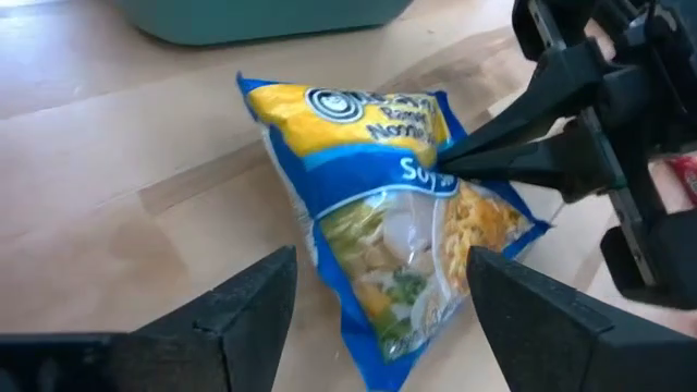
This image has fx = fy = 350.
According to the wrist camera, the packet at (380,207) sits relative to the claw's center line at 7 mm up.
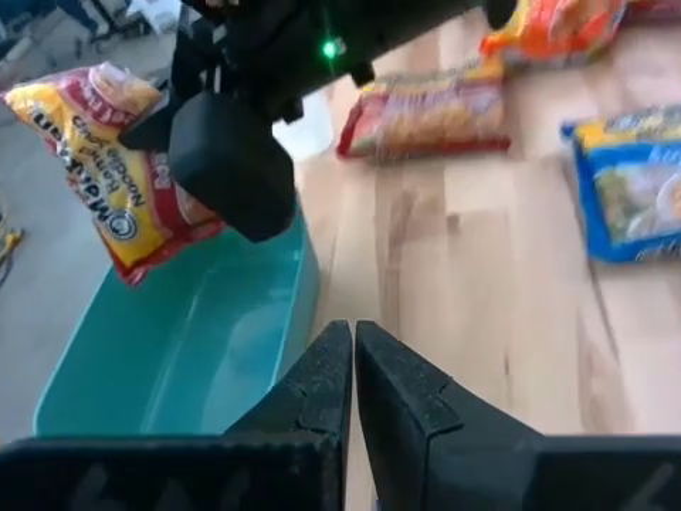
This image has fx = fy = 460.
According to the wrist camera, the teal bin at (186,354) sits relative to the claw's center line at 138 mm down.
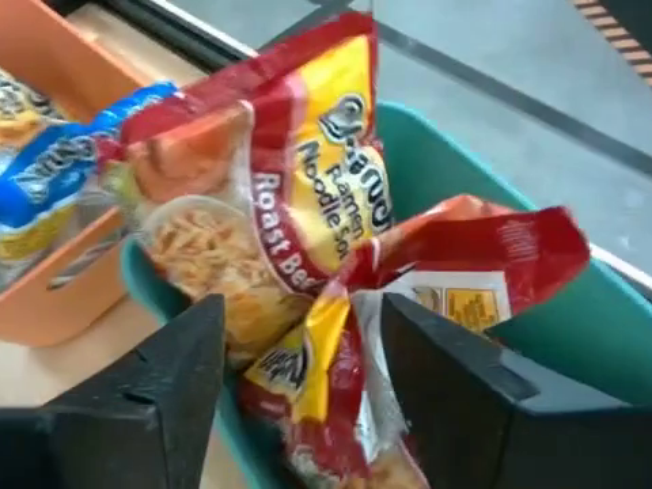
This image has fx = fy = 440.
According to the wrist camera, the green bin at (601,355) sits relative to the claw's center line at 31 mm down.
